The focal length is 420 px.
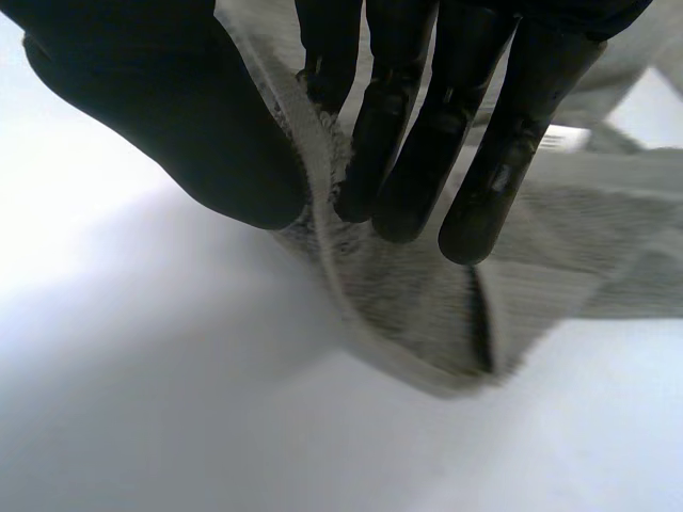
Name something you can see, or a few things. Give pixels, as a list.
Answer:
- towel (427, 300)
- table (140, 405)

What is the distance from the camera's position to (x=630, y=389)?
296 mm

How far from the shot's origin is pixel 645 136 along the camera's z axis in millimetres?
443
